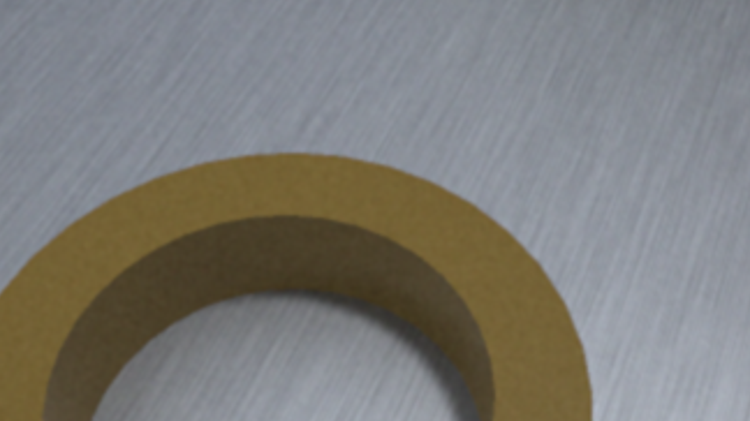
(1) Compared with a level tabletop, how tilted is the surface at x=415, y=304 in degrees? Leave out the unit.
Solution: 90
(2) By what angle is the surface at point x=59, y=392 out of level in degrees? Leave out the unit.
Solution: 89
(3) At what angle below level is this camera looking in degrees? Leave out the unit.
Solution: 50
